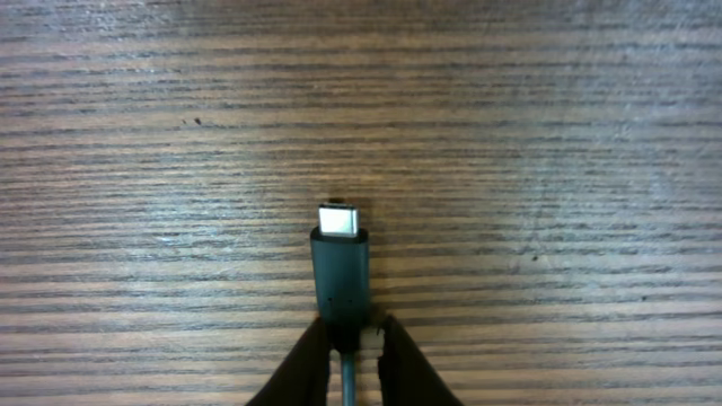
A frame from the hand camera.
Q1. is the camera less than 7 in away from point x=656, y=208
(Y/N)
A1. Y

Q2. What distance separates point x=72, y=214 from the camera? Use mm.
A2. 80 mm

